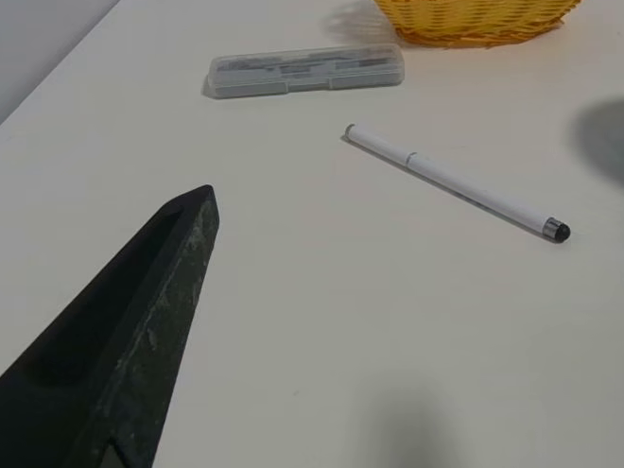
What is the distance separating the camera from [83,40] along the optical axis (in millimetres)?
498

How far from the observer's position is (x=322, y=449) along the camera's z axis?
8.16 inches

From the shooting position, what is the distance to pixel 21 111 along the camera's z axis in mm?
412

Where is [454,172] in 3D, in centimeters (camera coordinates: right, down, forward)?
(7.3, -3.1, 30.5)

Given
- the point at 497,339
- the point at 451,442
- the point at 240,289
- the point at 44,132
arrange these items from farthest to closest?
the point at 44,132
the point at 240,289
the point at 497,339
the point at 451,442

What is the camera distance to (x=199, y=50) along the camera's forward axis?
1.525 ft

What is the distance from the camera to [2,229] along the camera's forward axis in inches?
12.57

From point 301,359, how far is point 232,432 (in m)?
0.04

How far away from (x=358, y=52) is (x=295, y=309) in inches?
8.64

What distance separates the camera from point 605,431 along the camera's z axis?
0.20 m

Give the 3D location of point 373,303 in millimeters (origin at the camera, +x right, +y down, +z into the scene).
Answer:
(27, 29, 254)

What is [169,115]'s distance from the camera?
393 millimetres

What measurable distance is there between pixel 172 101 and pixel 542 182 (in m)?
0.24

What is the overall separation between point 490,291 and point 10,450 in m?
0.21

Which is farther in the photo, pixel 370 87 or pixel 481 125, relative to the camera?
pixel 370 87

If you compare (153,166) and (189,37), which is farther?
(189,37)

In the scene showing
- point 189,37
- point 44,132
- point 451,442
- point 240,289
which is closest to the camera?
point 451,442

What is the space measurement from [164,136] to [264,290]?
0.15 meters

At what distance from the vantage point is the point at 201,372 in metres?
0.24

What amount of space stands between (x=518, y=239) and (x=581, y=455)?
0.11 meters

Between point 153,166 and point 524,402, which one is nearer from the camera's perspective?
point 524,402

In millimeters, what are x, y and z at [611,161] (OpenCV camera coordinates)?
(163, -39, 313)

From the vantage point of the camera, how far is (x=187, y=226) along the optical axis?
0.372 ft
